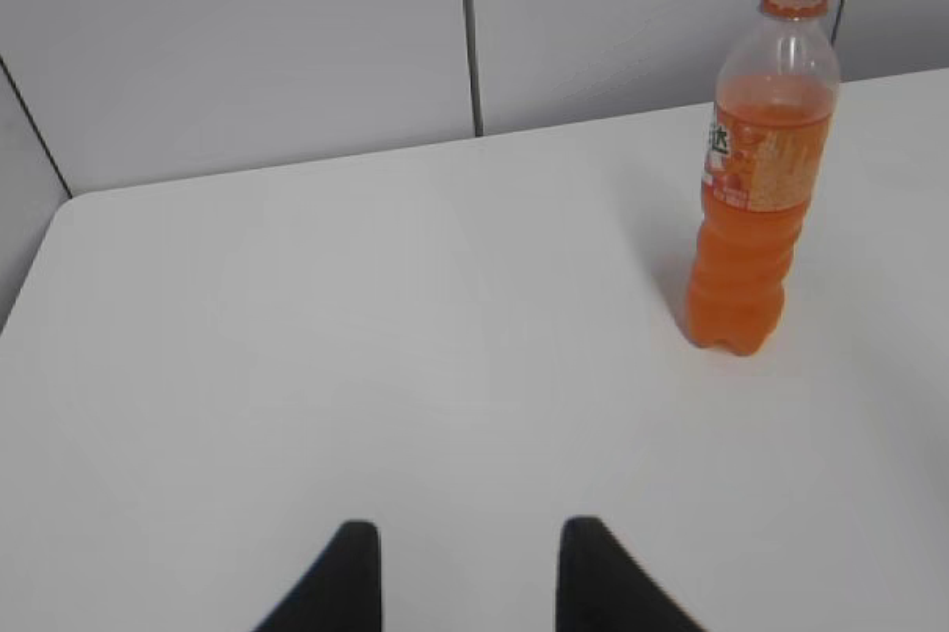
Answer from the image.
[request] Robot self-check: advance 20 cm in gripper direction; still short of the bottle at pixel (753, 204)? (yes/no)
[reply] yes
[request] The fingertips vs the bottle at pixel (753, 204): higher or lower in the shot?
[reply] lower
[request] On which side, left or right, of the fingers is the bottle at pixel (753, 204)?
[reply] right
